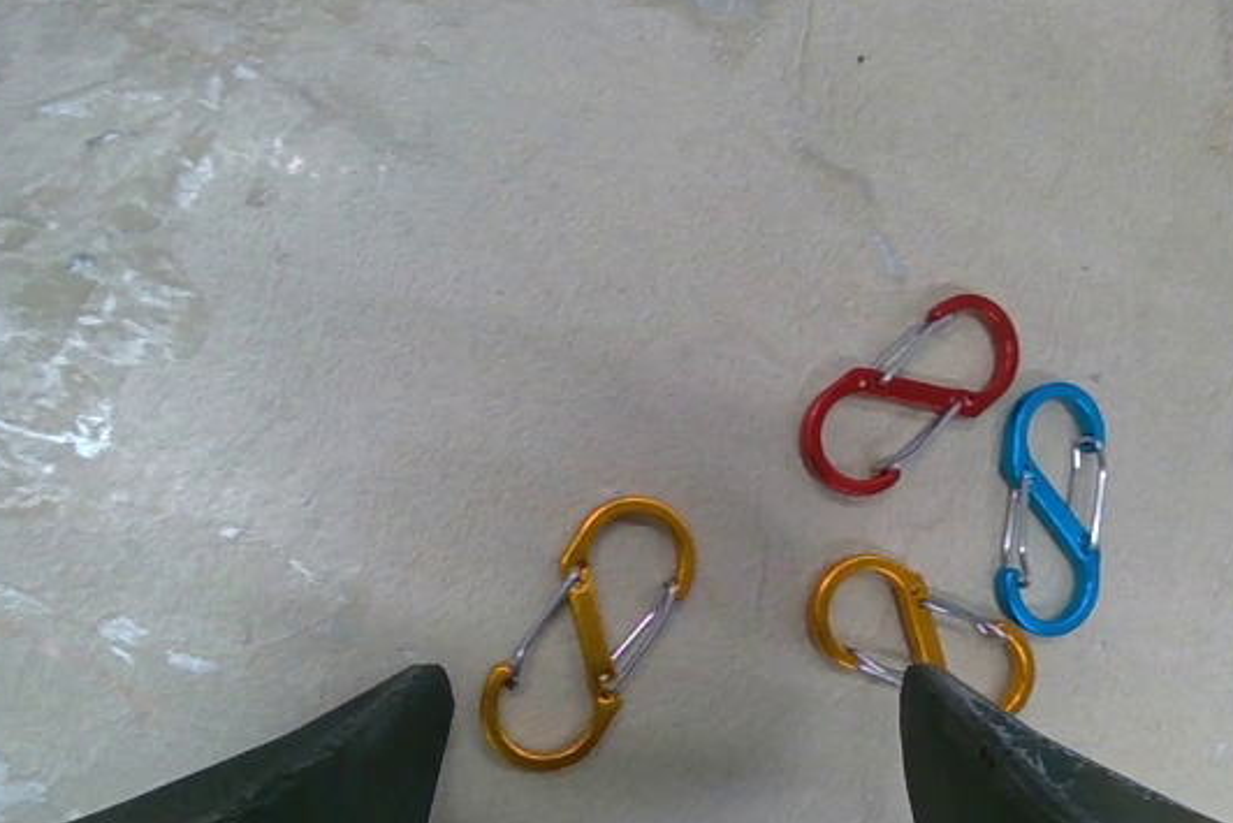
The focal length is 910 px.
Q1. To avoid crossing, the arm entering from the image's left edge should take which object, the orange carabiner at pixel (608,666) or the blue clip?
A1. The orange carabiner.

Q2. Tap the orange carabiner on its left side, camera view. Does the orange carabiner end up farther or closer, relative to the blue clip?
A2. Closer.

Q3. If you spun the picture half a turn, which of the orange carabiner or the blue clip would sit lower in the frame?
A3. The blue clip.

